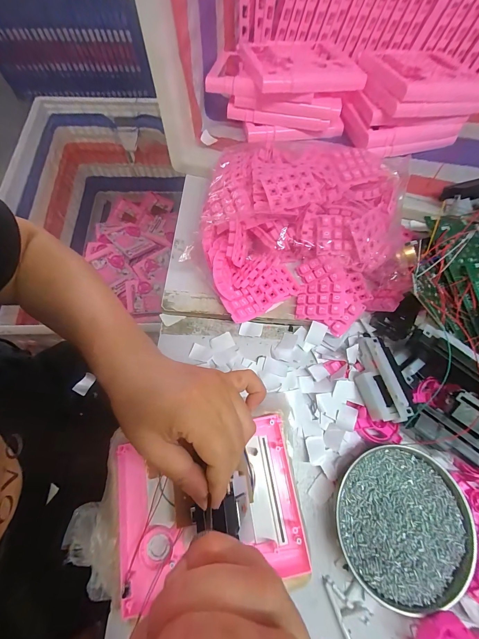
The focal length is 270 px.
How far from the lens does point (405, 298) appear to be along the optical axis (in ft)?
1.03

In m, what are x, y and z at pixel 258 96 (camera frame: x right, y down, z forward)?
(0.028, -0.327, 0.394)

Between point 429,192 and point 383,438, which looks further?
point 429,192

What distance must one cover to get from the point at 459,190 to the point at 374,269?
0.17 m

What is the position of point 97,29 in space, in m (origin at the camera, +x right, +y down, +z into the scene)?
(-0.663, -1.349, 1.252)

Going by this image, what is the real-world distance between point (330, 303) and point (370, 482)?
7.96 inches

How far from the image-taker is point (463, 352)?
280mm

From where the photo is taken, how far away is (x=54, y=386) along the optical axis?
388mm

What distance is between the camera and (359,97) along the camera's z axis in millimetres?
412

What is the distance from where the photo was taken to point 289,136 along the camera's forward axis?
1.460 ft

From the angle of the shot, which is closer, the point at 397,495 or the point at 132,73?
the point at 397,495

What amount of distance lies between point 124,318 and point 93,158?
114.4 centimetres

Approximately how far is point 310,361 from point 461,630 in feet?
0.87

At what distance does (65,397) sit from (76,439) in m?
0.06

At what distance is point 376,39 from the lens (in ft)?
1.51

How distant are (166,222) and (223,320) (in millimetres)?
913

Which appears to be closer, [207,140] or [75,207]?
[207,140]

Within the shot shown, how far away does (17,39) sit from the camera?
1.33m

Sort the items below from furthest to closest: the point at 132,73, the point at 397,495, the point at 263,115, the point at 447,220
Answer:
the point at 132,73
the point at 263,115
the point at 447,220
the point at 397,495

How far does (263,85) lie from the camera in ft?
1.23

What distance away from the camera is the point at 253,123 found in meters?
0.44

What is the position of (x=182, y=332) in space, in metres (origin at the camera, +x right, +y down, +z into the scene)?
(-0.075, 0.017, 0.354)

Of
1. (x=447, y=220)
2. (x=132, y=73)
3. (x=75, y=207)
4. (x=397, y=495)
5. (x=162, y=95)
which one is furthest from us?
(x=132, y=73)
